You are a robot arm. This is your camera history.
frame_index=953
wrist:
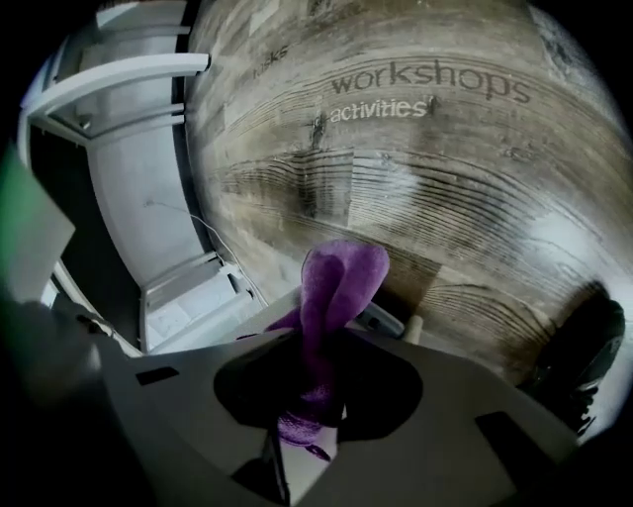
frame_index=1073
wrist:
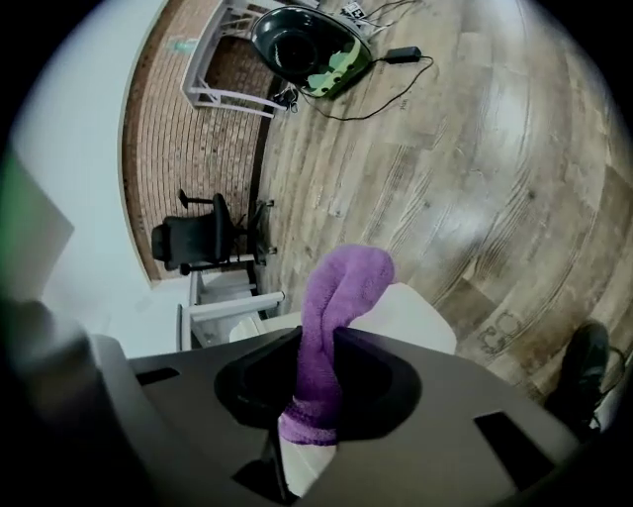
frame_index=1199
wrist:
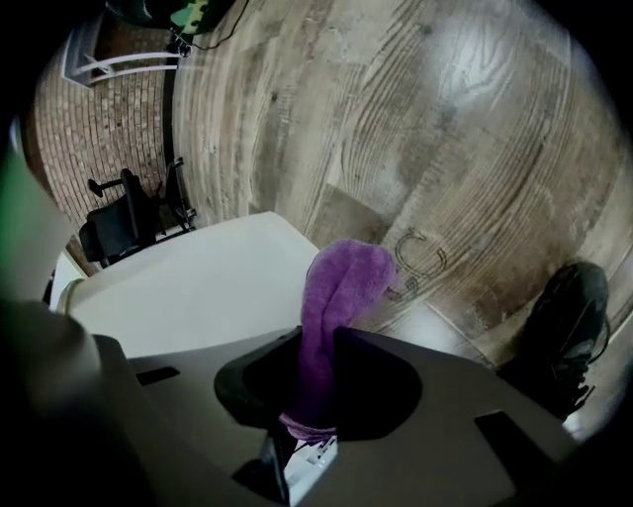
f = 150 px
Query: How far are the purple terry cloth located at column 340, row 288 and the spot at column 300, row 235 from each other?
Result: 6.8 inches.
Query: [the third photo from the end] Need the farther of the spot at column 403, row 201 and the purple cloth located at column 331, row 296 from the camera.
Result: The spot at column 403, row 201.
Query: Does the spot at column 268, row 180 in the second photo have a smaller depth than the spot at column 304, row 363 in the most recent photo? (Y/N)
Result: N.
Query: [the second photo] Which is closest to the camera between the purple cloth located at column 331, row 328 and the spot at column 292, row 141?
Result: The purple cloth located at column 331, row 328.
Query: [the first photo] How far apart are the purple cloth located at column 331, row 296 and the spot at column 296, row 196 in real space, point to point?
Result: 7.0 inches.
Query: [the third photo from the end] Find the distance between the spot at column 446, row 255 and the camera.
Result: 4.7 inches.
